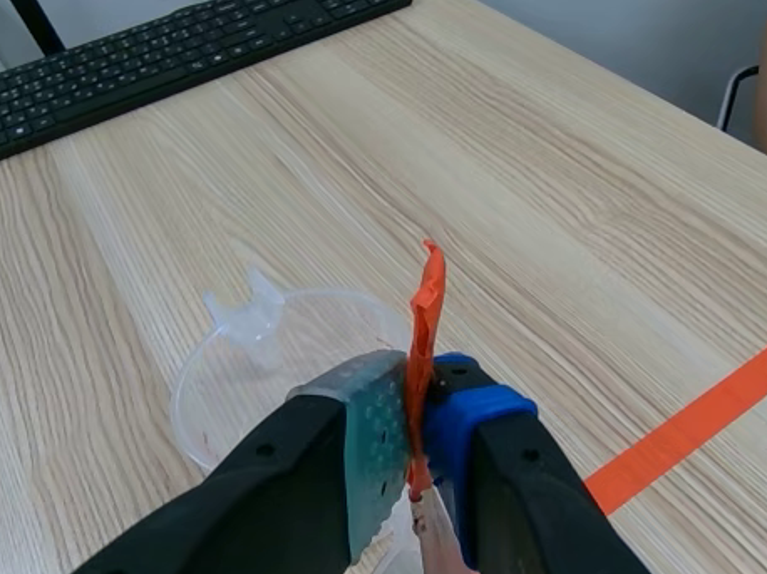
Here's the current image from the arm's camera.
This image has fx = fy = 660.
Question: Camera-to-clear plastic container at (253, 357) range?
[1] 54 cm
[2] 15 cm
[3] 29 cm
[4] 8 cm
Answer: [3]

